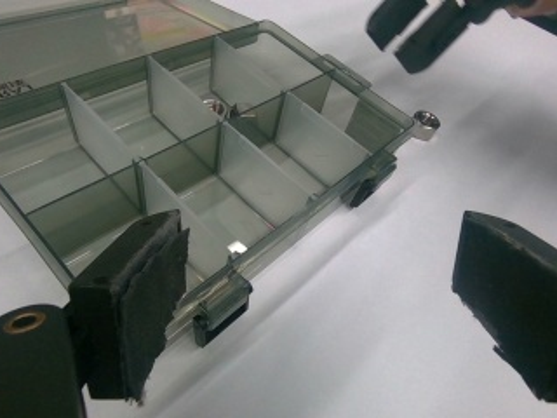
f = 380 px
- By what amount is point (288, 26) deeper than point (310, 148), in cm? No need to be exact. Just the number.
= 12
- By what amount is point (21, 70) deeper than point (387, 310), in cm? No need to be exact. Just the number.
= 5
- By what amount is point (293, 67) deeper than point (467, 366), in cm? No need to be exact. Just the number.
= 7
- How much distance separates the camera from point (114, 44), in cm? No need to be exact. Just the number.
= 28
- Can you measure point (387, 310) to point (467, 366), in cm? No need to be exact. Just the number.
= 5
- Taking depth into account, what's the distance between point (288, 26) and point (310, 148), in cm? No need to be exact. Just the number.
= 18
